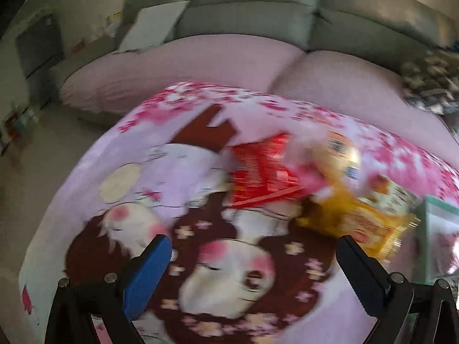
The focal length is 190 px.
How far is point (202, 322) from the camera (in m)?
0.134
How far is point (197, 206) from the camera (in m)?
0.198
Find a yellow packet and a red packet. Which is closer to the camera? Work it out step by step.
Yellow packet: at (358, 219), depth ≈ 14.4 cm
Red packet: at (266, 172), depth ≈ 18.3 cm
Depths: 14.4 < 18.3
Closer to the camera: yellow packet
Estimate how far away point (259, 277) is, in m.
0.162
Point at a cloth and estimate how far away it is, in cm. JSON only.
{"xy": [221, 280], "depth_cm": 16.0}
